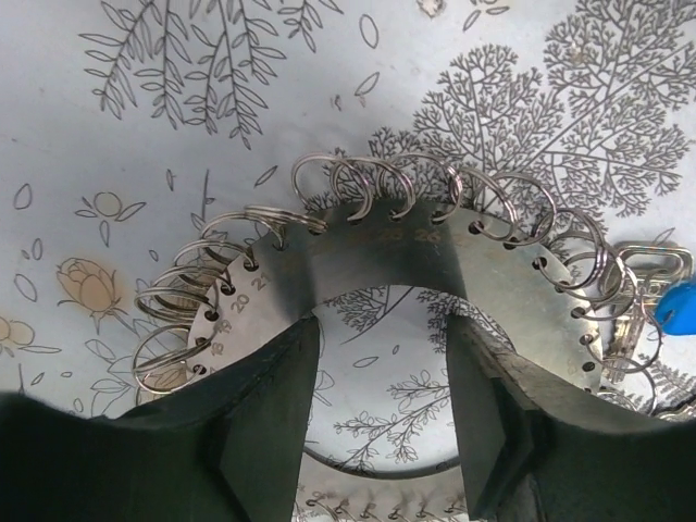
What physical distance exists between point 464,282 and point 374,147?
4.7 centimetres

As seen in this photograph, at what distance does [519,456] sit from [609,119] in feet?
0.31

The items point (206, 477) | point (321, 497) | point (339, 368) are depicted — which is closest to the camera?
point (206, 477)

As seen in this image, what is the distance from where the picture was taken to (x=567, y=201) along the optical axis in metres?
0.13

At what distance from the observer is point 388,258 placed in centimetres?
13.4

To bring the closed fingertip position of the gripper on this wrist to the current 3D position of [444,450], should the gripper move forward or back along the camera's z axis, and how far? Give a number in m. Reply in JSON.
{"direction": "forward", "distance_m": 0.026}

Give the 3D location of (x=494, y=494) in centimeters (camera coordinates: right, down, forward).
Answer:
(2.5, 4.1, 7.9)

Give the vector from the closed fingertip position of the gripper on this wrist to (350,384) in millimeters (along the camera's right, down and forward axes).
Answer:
(-9, 23, 14)

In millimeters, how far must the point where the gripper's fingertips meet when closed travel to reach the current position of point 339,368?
24

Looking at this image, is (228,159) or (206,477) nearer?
(206,477)

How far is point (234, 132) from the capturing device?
0.13 meters

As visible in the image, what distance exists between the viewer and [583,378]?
0.15 metres

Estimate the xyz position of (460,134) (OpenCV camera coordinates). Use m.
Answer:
(0.030, -0.034, 0.122)

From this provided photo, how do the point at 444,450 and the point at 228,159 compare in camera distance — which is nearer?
the point at 228,159

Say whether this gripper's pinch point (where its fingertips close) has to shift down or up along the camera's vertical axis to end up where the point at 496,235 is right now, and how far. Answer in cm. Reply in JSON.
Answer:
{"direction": "up", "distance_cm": 2.8}

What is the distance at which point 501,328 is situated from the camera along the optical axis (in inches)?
5.66

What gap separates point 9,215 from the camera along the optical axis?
142 millimetres

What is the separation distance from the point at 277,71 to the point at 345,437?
0.418 feet

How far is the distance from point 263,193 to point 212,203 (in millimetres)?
15

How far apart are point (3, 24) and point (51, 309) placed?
0.08 m

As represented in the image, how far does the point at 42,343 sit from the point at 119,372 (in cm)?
2.5

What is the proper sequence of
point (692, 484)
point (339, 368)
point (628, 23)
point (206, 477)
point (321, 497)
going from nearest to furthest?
point (692, 484), point (206, 477), point (628, 23), point (339, 368), point (321, 497)

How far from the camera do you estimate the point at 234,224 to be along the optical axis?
0.14 metres

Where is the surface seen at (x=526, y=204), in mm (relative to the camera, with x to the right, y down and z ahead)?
(51, -16, 130)

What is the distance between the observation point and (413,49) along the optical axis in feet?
0.37

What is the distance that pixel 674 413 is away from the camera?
16.0 cm

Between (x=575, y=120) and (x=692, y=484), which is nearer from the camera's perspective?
(x=692, y=484)
